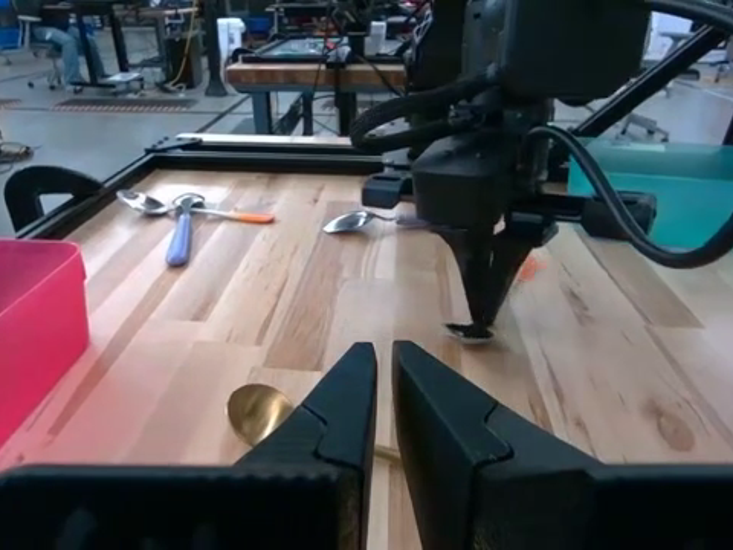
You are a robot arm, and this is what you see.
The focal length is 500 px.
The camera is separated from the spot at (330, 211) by 52.2 cm.
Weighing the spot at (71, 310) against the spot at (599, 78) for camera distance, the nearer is the spot at (599, 78).
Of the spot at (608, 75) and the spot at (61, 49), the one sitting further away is the spot at (61, 49).
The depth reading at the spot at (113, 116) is 411.7 cm.
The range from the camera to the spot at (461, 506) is 6.5 cm.
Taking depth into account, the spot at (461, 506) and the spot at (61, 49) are 631.1 cm apart.
